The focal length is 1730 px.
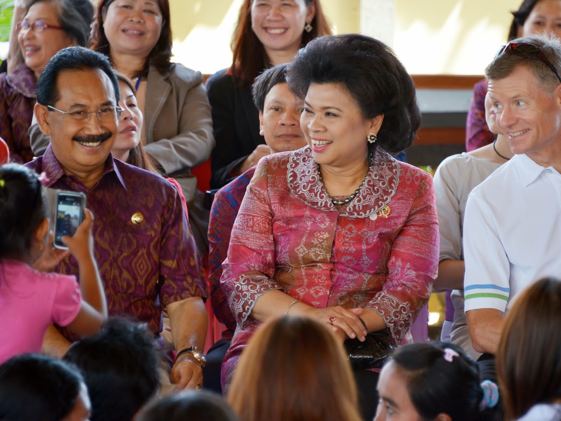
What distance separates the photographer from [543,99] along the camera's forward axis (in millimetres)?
5185

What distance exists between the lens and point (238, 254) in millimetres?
5225

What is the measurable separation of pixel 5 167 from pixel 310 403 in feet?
4.36

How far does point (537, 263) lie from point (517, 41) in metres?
0.70

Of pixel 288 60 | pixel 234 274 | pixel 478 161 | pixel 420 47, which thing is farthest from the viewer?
pixel 420 47

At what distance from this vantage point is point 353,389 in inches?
139

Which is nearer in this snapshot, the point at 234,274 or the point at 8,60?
the point at 234,274

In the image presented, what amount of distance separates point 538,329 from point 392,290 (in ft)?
5.63

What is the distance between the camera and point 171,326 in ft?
17.3

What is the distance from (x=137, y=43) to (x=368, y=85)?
2.19 m

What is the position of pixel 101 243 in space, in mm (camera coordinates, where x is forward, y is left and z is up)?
(5152, 532, -97)

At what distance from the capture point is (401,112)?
5483 mm

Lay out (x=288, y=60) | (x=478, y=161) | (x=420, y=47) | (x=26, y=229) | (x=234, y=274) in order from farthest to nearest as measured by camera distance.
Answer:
(x=420, y=47) > (x=288, y=60) > (x=478, y=161) > (x=234, y=274) > (x=26, y=229)

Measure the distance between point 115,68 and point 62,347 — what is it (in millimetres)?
2694

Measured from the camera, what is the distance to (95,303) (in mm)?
4527

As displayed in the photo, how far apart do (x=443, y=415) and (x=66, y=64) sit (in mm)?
1702

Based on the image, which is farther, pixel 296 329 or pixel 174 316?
pixel 174 316

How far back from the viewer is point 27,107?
7294 millimetres

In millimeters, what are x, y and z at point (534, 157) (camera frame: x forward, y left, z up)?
(5295, -780, 164)

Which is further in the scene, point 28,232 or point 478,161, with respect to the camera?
point 478,161

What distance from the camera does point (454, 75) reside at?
1204 cm

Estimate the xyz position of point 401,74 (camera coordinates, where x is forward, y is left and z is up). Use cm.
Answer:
(545, -38, 43)

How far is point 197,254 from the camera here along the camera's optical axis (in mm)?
5391
